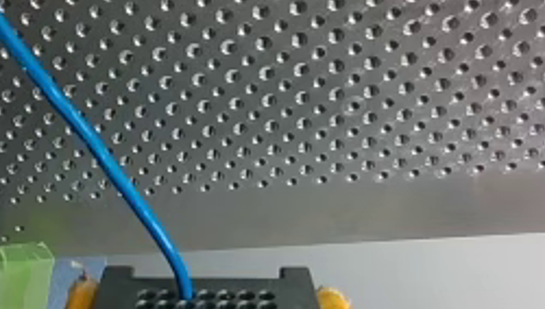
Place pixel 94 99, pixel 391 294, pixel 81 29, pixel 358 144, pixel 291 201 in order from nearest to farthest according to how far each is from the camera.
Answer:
pixel 81 29, pixel 94 99, pixel 358 144, pixel 291 201, pixel 391 294

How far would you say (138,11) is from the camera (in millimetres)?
364

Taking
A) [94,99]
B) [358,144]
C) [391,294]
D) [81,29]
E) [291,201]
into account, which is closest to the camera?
[81,29]

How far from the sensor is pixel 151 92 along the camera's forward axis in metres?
0.400

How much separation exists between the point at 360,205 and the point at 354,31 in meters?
0.140

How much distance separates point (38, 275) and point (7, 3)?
0.772ft

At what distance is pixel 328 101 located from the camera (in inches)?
16.10

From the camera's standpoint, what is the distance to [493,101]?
412mm

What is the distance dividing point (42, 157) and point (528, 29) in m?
0.305

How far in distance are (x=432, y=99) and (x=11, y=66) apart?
0.827ft

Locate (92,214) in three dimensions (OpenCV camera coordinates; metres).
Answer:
(-0.132, 0.044, 0.471)

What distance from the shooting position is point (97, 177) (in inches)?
17.56

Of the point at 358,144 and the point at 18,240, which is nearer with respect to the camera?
the point at 358,144

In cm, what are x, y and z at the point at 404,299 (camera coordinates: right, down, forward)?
(15.5, 17.2, 78.6)

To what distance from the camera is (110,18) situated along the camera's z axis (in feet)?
1.200

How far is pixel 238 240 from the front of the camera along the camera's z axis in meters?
0.493

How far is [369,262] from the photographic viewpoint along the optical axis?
0.785 meters

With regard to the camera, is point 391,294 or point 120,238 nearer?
point 120,238

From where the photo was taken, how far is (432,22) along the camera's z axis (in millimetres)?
376

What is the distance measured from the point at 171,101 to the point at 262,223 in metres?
0.126

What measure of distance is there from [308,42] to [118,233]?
212 millimetres

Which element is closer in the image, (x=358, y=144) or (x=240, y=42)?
(x=240, y=42)

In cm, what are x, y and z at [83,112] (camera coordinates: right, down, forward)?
(-11.9, -2.7, 40.9)
